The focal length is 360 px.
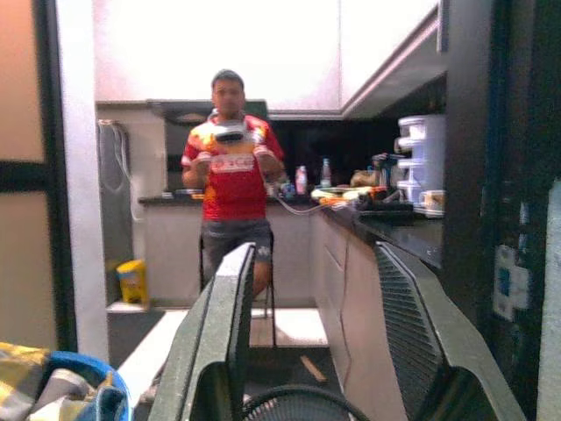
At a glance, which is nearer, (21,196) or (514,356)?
(514,356)

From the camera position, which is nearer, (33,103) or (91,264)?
(33,103)

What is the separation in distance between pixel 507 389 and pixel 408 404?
1.17 inches

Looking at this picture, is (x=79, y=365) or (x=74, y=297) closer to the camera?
(x=79, y=365)

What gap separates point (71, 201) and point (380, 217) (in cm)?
93.8

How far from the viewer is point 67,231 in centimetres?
105.1

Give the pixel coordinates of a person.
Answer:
[230, 189]

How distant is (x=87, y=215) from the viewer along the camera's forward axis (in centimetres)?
116.1

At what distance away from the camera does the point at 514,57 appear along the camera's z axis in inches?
14.29

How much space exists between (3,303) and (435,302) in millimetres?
1100

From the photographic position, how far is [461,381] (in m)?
0.068

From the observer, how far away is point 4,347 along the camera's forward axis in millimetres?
410

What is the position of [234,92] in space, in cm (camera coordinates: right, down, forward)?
(-19.8, -47.4, 149.9)

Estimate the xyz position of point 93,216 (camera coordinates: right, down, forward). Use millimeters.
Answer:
(-636, 39, 1195)

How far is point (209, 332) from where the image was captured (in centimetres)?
7.4

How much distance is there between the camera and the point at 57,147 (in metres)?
1.028

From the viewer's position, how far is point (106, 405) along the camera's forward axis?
0.337 metres
